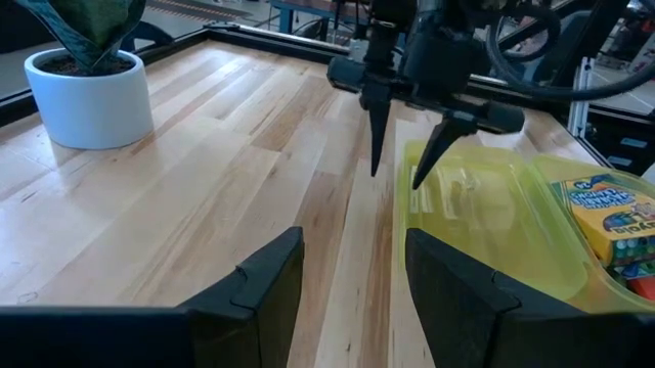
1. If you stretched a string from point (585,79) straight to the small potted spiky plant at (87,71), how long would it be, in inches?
About 29.7 inches
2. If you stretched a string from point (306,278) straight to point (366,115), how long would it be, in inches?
About 12.9 inches
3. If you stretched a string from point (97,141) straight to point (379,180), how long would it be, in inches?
About 11.3 inches
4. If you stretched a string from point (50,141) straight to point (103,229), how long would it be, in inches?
About 6.1 inches
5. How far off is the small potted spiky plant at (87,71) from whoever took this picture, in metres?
About 0.312 metres
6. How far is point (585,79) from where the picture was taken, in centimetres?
About 59.4 centimetres
